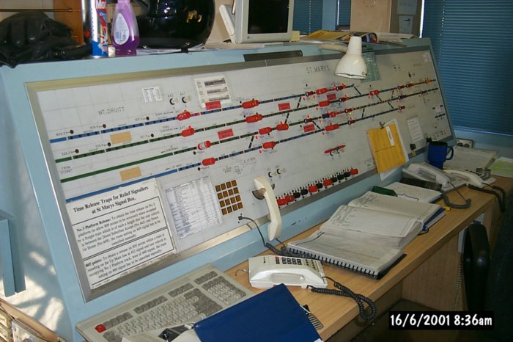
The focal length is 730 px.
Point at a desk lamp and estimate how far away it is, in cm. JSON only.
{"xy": [349, 59], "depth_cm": 259.7}
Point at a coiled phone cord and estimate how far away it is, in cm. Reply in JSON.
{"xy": [349, 295], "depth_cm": 208.1}
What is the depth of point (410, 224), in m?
2.40
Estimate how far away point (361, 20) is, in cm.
363.3
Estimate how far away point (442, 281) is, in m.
3.35
